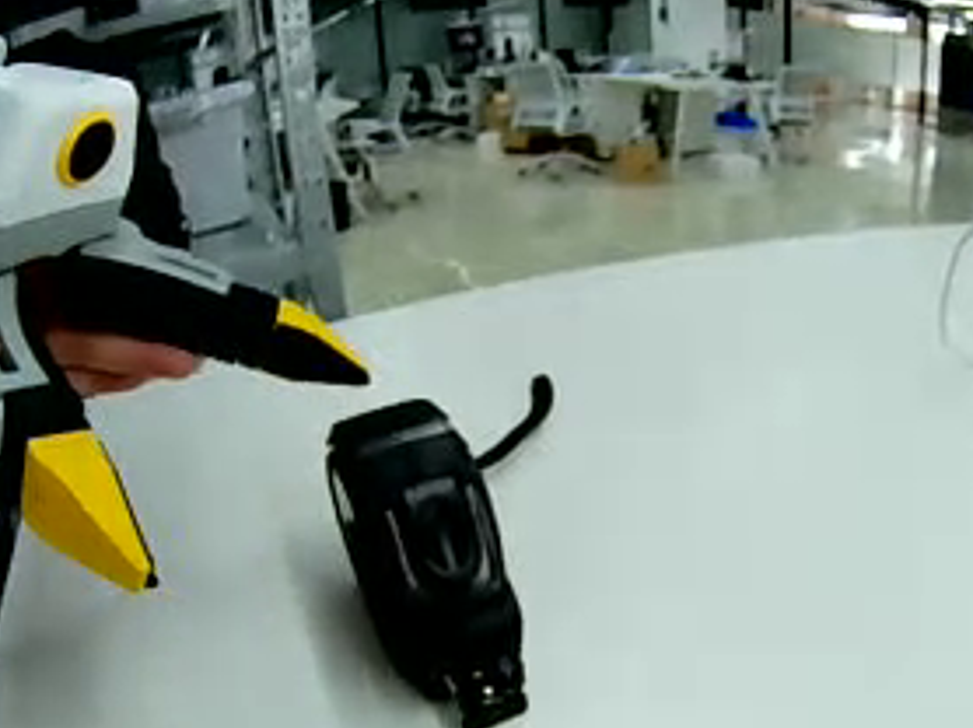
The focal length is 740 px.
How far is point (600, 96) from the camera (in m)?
4.116
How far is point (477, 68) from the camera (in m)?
4.937
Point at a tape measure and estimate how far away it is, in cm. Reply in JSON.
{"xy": [432, 551], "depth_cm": 22.8}
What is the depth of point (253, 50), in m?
1.279
